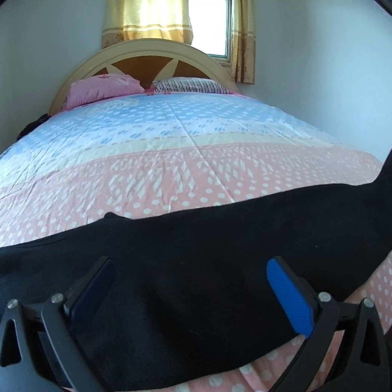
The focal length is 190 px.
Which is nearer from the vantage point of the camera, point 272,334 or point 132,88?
point 272,334

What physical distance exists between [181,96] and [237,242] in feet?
3.632

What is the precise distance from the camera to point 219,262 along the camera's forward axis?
153 mm

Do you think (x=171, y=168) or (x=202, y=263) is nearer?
(x=202, y=263)

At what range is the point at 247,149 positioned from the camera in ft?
1.265

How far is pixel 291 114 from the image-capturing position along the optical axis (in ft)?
5.853

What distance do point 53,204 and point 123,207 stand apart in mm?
123

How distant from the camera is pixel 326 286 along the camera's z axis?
0.126 metres

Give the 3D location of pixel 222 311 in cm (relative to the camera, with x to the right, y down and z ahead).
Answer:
(2.1, 8.8, 12.0)

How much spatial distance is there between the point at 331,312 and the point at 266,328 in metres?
0.080

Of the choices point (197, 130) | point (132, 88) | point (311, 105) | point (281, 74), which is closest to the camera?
point (197, 130)

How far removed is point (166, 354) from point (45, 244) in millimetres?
168

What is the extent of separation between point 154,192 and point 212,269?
14.3cm

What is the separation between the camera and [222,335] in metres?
0.104

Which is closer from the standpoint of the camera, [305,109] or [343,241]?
[343,241]

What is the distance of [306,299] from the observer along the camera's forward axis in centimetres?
6.0

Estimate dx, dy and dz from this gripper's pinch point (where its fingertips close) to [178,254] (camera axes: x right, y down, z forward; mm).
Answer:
(-11, 10, 31)

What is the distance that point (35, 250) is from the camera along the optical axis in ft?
0.463

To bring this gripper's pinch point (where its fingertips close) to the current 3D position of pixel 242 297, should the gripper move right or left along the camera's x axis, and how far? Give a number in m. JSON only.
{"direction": "right", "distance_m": 0.043}

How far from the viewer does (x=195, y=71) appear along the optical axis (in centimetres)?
152.0

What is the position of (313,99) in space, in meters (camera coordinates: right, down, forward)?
(1.216, -1.015, 1.422)

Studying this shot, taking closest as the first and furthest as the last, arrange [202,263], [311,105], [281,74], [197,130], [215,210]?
[202,263] → [215,210] → [197,130] → [311,105] → [281,74]

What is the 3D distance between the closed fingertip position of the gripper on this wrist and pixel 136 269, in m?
0.054

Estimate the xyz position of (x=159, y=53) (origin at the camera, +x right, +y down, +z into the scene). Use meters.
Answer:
(-0.318, -1.337, 1.317)

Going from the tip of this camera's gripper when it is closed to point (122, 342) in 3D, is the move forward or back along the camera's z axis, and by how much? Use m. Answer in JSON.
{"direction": "back", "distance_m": 0.034}

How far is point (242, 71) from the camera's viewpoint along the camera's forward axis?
1595 millimetres

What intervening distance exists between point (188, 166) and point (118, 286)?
22.3cm
